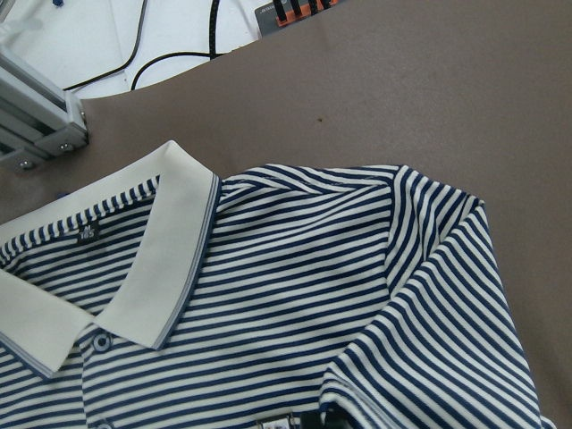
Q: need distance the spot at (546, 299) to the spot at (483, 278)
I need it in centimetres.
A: Approximately 3.8 cm.
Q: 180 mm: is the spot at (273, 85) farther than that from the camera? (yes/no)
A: Yes.
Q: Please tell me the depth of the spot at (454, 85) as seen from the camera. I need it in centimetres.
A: Approximately 25.5 cm.
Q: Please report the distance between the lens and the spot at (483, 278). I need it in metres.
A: Approximately 0.207 m.
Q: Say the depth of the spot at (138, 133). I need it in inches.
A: Approximately 11.7 in.
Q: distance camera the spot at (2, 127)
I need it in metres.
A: Approximately 0.263 m.
